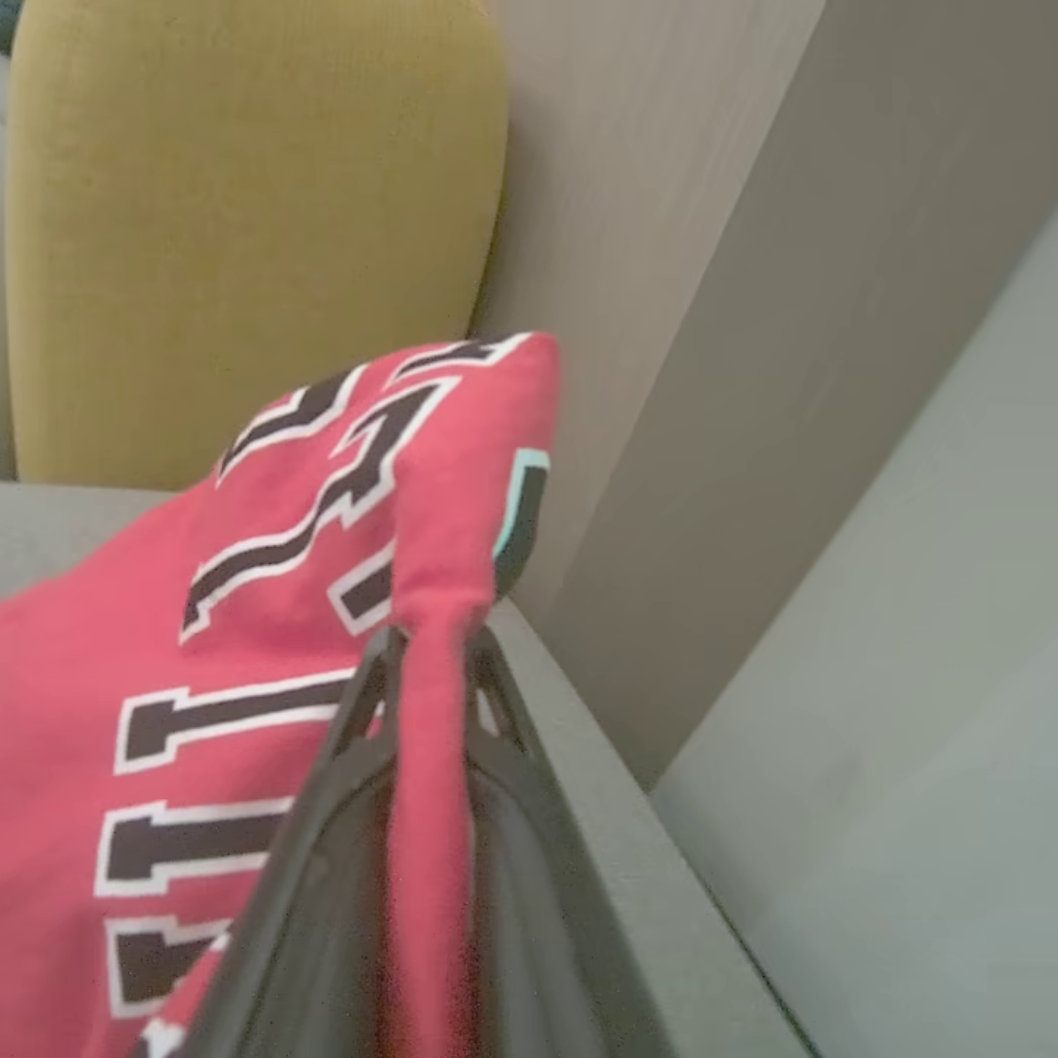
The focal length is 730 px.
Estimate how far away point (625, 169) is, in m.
0.38
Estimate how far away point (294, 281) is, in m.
0.45
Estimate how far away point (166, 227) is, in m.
0.41
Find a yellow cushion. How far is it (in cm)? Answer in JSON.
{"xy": [262, 141], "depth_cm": 40.0}
